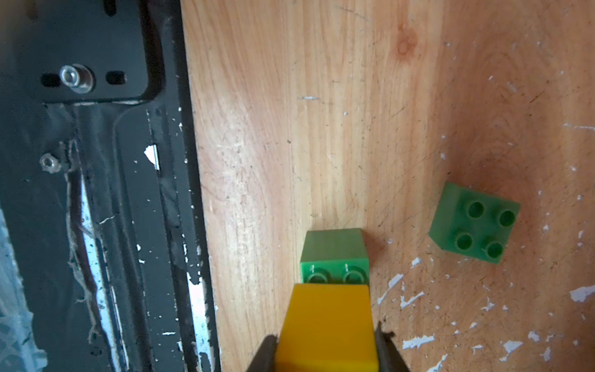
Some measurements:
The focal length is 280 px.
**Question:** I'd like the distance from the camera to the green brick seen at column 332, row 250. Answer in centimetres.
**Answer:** The depth is 13.5 centimetres.

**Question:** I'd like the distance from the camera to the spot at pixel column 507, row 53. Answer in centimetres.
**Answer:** The depth is 13.1 centimetres.

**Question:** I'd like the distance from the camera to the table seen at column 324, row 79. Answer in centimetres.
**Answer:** The depth is 14.5 centimetres.

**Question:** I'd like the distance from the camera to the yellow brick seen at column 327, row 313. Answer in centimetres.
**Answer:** The depth is 9.4 centimetres.

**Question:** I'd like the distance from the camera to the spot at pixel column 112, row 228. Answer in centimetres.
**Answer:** The depth is 17.6 centimetres.

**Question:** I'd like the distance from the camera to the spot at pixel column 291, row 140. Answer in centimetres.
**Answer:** The depth is 15.3 centimetres.

